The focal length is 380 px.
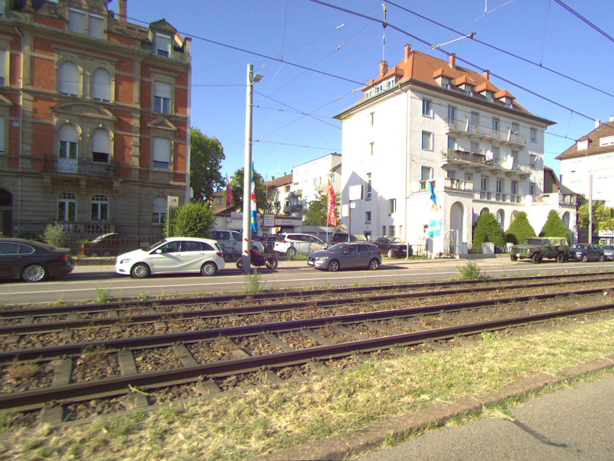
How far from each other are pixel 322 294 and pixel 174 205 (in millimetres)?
14293

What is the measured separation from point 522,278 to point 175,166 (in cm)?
2196

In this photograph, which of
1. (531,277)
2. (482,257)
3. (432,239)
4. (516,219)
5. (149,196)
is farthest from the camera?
(516,219)

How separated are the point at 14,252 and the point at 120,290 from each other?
19.0 ft

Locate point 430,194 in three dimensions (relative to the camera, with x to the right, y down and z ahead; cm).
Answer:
(956, -269, 2894)

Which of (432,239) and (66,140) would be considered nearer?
(66,140)

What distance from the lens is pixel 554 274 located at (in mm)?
15658

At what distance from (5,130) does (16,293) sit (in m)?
16.7

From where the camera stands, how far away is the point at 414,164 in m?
37.1

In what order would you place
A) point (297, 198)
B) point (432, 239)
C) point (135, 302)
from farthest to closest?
point (297, 198)
point (432, 239)
point (135, 302)

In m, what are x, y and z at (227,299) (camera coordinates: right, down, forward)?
(-1.79, 1.50, 8.61)

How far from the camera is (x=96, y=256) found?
1885 centimetres

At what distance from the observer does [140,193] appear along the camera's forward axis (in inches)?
996

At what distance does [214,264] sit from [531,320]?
1284 cm

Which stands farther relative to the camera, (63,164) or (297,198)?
(297,198)

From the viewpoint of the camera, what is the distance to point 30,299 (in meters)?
9.24

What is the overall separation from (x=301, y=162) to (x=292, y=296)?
64937 mm

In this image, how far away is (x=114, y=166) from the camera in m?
24.1

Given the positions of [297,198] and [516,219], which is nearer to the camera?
[516,219]

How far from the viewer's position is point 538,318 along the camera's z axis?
23.2 feet

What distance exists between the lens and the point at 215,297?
8873 mm

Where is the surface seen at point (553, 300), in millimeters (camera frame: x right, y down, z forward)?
(6173, 1680, 9277)

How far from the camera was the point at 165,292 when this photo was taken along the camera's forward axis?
931cm
